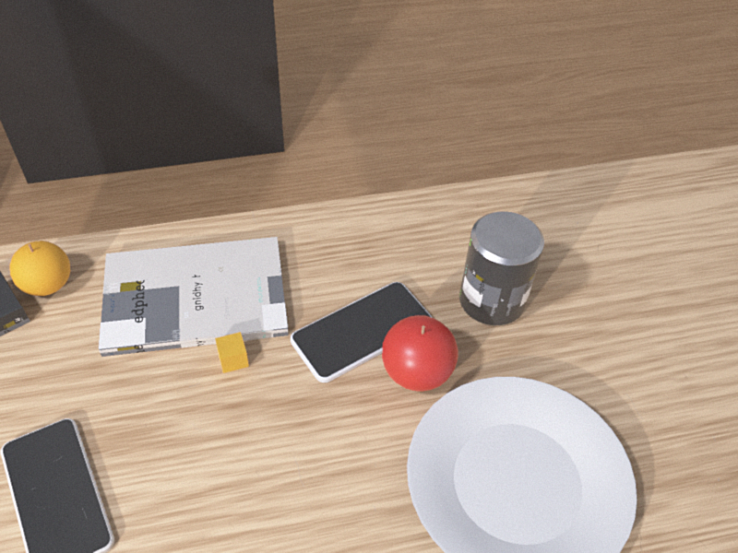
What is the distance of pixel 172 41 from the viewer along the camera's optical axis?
1.928 metres

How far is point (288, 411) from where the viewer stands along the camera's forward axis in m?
0.756

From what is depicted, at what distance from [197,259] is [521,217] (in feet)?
1.190

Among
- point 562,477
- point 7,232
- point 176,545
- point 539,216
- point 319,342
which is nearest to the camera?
point 176,545

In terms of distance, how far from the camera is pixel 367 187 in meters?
2.199

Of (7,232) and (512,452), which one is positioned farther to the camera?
(7,232)

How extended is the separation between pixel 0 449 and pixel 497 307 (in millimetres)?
509

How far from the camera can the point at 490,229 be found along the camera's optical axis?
2.532ft

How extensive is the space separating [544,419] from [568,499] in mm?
81

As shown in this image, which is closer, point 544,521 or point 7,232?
point 544,521

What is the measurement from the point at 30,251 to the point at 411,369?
0.424 metres

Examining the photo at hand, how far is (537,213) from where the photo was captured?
37.17 inches

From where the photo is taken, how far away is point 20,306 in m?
0.795

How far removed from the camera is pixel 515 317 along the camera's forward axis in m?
0.825

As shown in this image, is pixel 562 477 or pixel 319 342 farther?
pixel 319 342

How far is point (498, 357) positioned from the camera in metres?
0.805

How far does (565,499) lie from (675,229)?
0.400 metres

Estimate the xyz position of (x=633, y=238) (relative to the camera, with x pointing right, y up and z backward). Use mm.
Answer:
(320, 46, -922)

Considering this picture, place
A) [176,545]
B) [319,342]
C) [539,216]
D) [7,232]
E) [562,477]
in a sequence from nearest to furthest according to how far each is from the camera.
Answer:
[176,545] → [562,477] → [319,342] → [539,216] → [7,232]

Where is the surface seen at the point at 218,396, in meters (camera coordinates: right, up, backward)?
(-0.152, -0.121, -0.765)

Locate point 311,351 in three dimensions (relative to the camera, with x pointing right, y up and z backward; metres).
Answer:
(-0.060, -0.078, -0.793)

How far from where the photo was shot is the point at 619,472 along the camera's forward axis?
2.318 ft

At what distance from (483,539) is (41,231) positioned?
5.689ft
